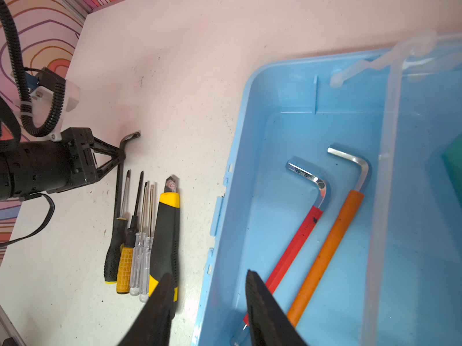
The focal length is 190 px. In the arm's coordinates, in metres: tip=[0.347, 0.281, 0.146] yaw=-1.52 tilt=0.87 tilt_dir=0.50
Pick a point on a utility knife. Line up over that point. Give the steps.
Utility knife: at (164, 234)
Where the gripper would land: (261, 256)
Offset right in the image ≈ -0.120 m
Offset up in the image ≈ 0.023 m
Image right, in the arm's axes = (cos(yaw), sin(yaw)) = (cos(-1.52), sin(-1.52)) = (0.051, -0.999)
Image up, in the arm's axes = (-sin(yaw), cos(yaw)) = (0.999, 0.051)
Move = offset right × image right + offset up × image up = -0.120 × (0.051, -0.999) + 0.023 × (0.999, 0.051) = (0.017, 0.121) m
New position = tip + move = (0.347, 0.281) + (0.017, 0.121) = (0.364, 0.402) m
Distance to move = √(0.017² + 0.121²) = 0.122 m
Lined up to begin with (within 0.02 m)? 0.122 ≥ 0.02, so no
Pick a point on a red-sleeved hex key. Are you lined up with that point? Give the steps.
Red-sleeved hex key: at (296, 248)
Where the gripper would land: (261, 256)
Offset right in the image ≈ 0.034 m
Offset up in the image ≈ 0.008 m
Image right, in the arm's axes = (cos(yaw), sin(yaw)) = (cos(-1.52), sin(-1.52)) = (0.051, -0.999)
Image up, in the arm's axes = (-sin(yaw), cos(yaw)) = (0.999, 0.051)
Move = offset right × image right + offset up × image up = 0.034 × (0.051, -0.999) + 0.008 × (0.999, 0.051) = (0.010, -0.034) m
New position = tip + move = (0.347, 0.281) + (0.010, -0.034) = (0.357, 0.247) m
Distance to move = √(0.010² + (-0.034)²) = 0.035 m
Lined up (within 0.02 m)? 0.035 ≥ 0.02, so no
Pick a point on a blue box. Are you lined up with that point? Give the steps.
Blue box: at (278, 98)
Where the gripper would land: (261, 256)
Offset right in the image ≈ 0.039 m
Offset up in the image ≈ 0.149 m
Image right, in the arm's axes = (cos(yaw), sin(yaw)) = (cos(-1.52), sin(-1.52)) = (0.051, -0.999)
Image up, in the arm's axes = (-sin(yaw), cos(yaw)) = (0.999, 0.051)
Move = offset right × image right + offset up × image up = 0.039 × (0.051, -0.999) + 0.149 × (0.999, 0.051) = (0.151, -0.031) m
New position = tip + move = (0.347, 0.281) + (0.151, -0.031) = (0.498, 0.250) m
Distance to move = √(0.151² + (-0.031)²) = 0.154 m
Lined up (within 0.02 m)? 0.154 ≥ 0.02, so no
